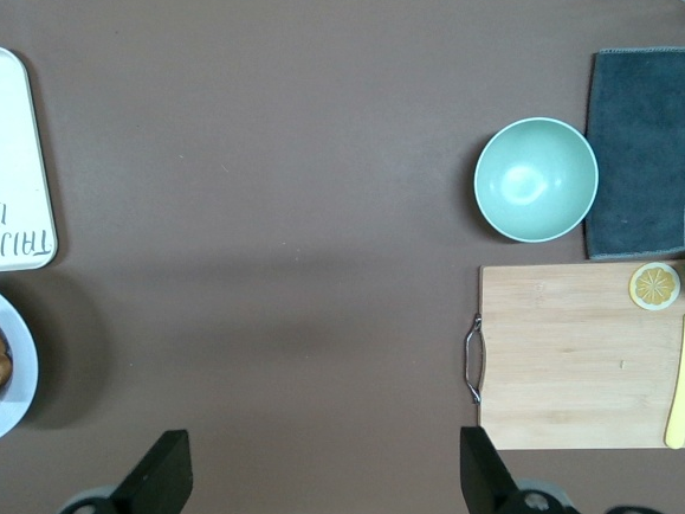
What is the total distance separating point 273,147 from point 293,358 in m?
0.264

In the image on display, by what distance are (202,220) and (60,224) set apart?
18.4cm

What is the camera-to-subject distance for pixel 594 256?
0.537 meters

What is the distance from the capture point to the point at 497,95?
53.3cm

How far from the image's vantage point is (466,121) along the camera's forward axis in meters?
0.538

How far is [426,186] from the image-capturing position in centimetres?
55.0

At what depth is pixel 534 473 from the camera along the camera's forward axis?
1.894 ft

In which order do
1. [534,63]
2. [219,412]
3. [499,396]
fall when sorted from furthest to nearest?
1. [219,412]
2. [499,396]
3. [534,63]

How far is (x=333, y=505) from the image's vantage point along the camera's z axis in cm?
60.7

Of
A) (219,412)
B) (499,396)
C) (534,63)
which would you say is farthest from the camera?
(219,412)

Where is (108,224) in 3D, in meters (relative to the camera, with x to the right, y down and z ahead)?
(-0.294, -0.041, 0.582)

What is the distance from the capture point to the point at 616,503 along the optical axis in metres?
0.574

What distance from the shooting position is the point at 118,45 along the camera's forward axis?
55.5 centimetres

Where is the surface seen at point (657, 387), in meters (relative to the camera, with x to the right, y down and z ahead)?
(0.392, 0.163, 0.548)

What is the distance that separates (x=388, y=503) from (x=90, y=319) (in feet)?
1.517

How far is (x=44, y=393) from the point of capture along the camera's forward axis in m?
0.617

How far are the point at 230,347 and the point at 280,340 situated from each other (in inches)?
2.64

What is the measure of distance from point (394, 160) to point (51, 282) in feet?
1.526

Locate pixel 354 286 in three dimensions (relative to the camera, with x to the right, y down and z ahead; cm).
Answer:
(1.5, 3.6, 57.0)

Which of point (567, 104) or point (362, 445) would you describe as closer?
point (567, 104)

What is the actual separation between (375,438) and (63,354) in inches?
16.80

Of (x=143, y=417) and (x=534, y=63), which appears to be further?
(x=143, y=417)

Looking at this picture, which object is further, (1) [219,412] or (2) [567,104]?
(1) [219,412]
